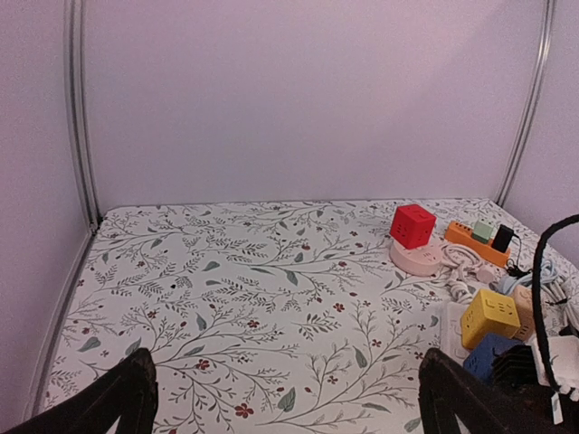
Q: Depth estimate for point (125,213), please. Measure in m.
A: It's about 0.578 m away.
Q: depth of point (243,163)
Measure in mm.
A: Close to 630 mm.
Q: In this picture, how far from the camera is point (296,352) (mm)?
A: Estimated at 356 mm.
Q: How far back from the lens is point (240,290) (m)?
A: 0.440 m, roughly.
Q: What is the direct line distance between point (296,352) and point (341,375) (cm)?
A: Straight line: 6.3 cm.
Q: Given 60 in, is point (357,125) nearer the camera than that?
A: yep
